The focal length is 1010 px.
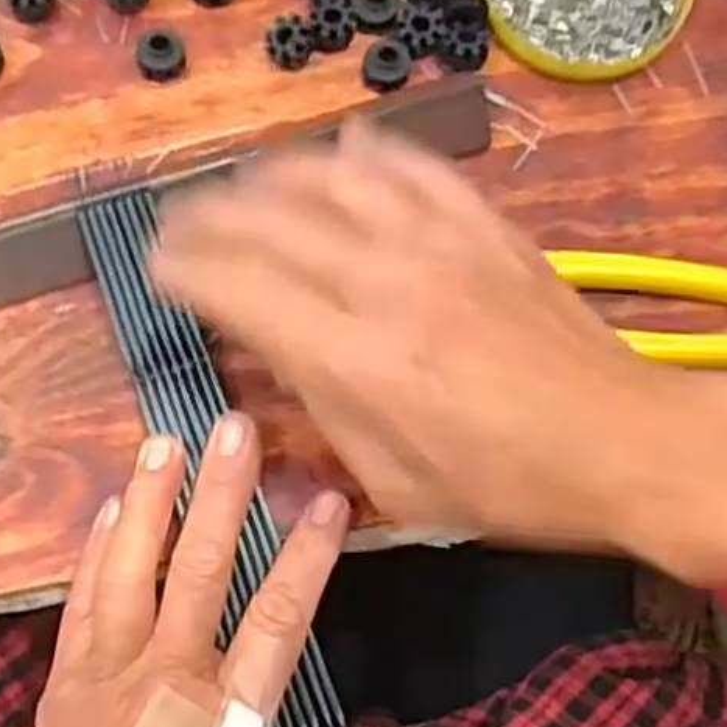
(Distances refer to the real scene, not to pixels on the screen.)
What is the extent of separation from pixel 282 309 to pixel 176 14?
19.7 cm

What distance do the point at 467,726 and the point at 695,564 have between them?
0.824 ft

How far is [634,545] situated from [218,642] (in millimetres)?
146

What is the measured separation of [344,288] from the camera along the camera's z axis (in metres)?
0.280

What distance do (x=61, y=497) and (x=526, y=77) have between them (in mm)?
249

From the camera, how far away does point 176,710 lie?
0.309 m

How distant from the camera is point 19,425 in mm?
362

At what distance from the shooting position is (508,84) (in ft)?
1.386

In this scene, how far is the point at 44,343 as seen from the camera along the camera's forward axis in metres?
0.372

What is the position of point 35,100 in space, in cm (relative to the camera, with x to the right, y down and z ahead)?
(-13.3, -10.6, 40.9)

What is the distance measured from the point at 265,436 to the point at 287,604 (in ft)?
0.214

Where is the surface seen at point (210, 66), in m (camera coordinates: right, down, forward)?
(-0.063, -0.120, 0.416)

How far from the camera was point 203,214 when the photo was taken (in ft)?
1.025

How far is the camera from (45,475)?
35.5 centimetres

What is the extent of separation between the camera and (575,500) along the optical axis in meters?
0.263

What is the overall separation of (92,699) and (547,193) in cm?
25.3

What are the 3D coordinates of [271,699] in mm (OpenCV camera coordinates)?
(-30, 109, 319)

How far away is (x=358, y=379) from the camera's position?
26.9cm
